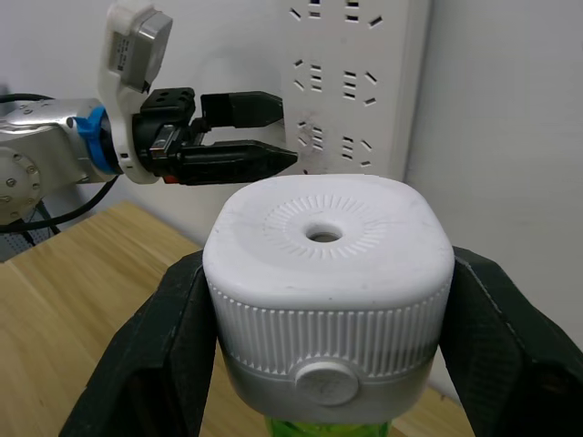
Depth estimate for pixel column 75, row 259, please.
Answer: Approximately 0.512 meters.
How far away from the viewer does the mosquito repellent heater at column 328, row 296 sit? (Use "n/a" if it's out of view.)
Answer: Approximately 0.065 meters.
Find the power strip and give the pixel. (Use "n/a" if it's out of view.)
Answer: column 354, row 82
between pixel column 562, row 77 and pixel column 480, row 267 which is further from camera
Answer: Pixel column 562, row 77.
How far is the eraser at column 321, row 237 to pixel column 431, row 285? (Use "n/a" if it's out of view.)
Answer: n/a
